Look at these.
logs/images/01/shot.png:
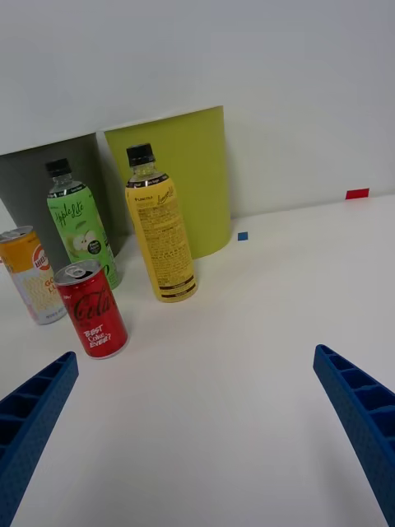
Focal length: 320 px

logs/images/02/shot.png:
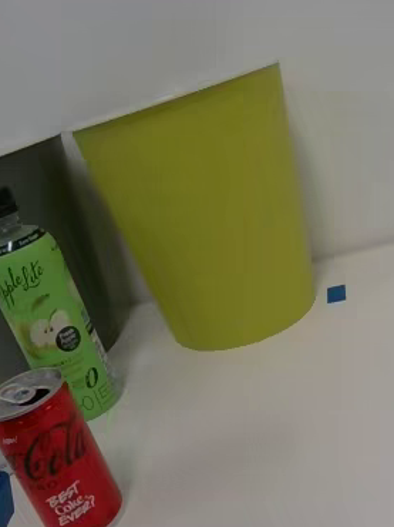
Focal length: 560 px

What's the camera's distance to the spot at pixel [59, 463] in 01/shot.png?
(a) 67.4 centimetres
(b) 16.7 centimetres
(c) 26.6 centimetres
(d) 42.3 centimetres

c

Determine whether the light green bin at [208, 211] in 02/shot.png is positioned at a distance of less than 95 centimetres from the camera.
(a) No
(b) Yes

b

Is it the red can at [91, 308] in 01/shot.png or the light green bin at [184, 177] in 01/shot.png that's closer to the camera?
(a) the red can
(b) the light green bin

a

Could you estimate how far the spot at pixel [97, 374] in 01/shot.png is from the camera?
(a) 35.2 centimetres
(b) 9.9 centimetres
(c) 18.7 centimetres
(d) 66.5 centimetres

a

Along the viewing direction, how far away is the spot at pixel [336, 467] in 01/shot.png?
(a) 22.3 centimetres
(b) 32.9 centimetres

a

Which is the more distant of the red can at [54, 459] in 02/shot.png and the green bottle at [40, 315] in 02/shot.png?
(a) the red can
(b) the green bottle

b

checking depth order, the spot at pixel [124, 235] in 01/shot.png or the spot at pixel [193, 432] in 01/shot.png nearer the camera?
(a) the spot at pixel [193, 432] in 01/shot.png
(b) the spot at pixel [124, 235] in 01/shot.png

a

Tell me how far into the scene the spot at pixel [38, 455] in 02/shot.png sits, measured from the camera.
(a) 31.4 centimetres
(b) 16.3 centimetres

a

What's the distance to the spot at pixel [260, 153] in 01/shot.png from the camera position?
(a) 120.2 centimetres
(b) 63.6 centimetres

b

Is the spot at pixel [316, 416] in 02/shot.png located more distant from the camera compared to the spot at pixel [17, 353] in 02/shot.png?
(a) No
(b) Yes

a

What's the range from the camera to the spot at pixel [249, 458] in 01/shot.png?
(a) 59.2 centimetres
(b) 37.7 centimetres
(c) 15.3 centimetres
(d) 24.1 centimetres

d

